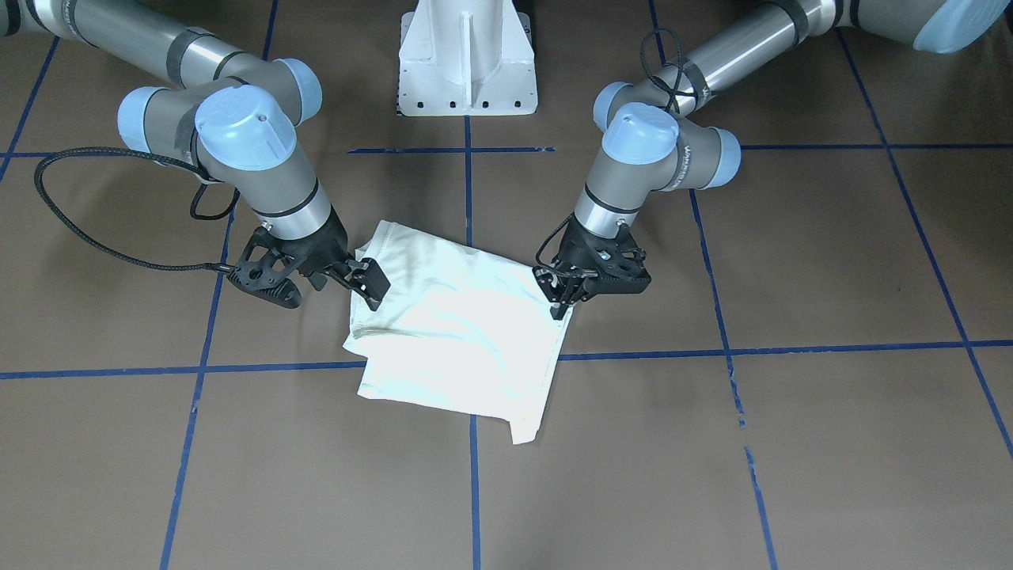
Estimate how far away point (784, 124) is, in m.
1.063
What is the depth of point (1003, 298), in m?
0.919
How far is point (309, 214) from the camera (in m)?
0.580
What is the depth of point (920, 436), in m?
0.815
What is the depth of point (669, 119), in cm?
61.3
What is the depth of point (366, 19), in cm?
112.6
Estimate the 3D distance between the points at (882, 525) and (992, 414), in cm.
27.3
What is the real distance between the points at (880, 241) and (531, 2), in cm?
83.1
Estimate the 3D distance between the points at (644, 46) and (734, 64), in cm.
41.9
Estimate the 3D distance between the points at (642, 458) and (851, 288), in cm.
47.3
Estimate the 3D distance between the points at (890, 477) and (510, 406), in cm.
55.4
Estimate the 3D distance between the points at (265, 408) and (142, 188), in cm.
45.7
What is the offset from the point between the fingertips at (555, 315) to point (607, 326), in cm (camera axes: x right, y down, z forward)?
8.5, 1.9, 3.8
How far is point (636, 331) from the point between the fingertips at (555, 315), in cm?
13.8
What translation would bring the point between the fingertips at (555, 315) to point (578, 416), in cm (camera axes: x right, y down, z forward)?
3.0, 14.8, -2.7
